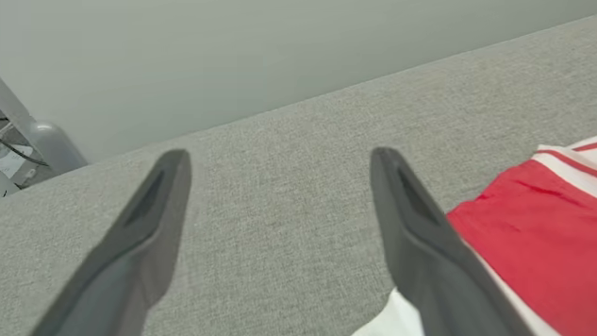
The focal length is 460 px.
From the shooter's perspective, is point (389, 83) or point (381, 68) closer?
point (389, 83)

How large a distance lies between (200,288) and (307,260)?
0.06m

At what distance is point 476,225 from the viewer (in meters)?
0.23

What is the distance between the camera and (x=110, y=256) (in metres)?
0.07

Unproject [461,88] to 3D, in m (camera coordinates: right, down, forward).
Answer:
(0.110, -0.054, 0.315)

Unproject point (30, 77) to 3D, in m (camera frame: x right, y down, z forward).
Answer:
(-0.307, -0.103, 0.498)

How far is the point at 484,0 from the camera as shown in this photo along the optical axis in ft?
1.73

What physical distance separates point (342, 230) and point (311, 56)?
1.113 ft

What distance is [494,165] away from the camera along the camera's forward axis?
25.9 centimetres

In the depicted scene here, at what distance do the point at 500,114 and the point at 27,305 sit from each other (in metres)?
0.30

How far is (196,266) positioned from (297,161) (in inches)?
3.52

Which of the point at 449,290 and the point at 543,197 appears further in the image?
the point at 543,197

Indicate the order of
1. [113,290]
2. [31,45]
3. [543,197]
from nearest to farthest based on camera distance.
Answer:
[113,290] → [543,197] → [31,45]

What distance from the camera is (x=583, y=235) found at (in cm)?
22.1

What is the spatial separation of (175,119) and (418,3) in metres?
0.33

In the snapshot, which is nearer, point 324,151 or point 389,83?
point 324,151

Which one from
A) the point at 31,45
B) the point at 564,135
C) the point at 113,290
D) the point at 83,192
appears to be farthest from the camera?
the point at 31,45

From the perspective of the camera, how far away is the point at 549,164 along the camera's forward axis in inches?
9.55

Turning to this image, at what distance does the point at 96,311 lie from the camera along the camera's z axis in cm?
6.7

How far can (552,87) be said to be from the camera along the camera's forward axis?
29.7cm

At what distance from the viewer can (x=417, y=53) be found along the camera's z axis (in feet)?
1.87

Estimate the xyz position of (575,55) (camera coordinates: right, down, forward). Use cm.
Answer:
(18.8, -7.7, 31.8)

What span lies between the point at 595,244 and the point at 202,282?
0.615 feet
